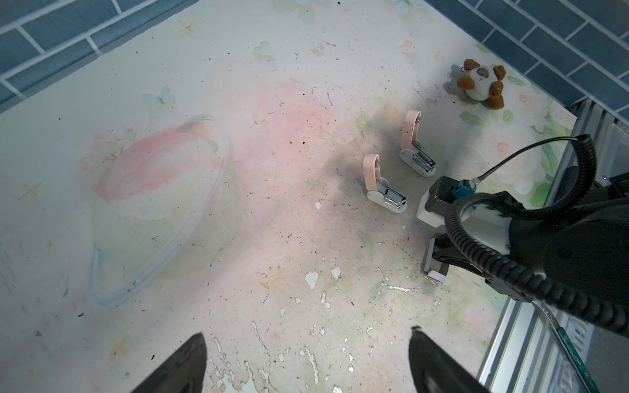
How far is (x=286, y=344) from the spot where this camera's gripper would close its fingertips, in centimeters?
20.7

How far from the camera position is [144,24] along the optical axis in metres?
0.390

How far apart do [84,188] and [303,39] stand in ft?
1.381

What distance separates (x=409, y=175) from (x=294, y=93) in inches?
9.31

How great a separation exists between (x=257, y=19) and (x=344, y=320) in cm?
51.0

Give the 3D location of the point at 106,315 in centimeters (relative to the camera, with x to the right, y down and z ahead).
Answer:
(-23.1, 10.8, 25.5)

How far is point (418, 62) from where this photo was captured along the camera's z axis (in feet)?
1.476

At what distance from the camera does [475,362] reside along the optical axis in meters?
0.303

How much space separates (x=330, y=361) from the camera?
10.87 inches

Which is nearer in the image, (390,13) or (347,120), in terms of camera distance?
(347,120)

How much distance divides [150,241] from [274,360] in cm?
21.0

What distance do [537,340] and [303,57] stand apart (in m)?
0.570

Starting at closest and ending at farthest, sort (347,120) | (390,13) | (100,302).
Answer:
(100,302), (347,120), (390,13)

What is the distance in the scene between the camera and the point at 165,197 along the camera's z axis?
302 mm

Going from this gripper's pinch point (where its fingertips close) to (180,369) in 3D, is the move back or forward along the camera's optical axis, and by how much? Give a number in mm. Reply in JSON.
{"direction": "back", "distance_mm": 20}

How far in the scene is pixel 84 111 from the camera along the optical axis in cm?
31.9

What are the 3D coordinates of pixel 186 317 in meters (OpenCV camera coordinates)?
(-0.144, 0.115, 0.266)

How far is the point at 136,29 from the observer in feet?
1.251

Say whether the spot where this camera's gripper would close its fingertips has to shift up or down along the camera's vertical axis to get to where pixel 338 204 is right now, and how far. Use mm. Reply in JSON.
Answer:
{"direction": "up", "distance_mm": 65}

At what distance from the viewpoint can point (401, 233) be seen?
1.110ft

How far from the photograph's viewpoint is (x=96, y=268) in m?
0.267

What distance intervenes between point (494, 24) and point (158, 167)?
76.1cm

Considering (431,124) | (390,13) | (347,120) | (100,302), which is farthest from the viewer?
(390,13)

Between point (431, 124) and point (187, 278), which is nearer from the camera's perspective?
point (187, 278)

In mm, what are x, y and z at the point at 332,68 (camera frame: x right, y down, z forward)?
(48, -254, 410)

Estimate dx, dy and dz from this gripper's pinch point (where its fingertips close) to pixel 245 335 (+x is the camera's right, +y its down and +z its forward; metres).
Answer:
(-0.073, 0.087, 0.176)

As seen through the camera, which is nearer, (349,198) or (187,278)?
(187,278)
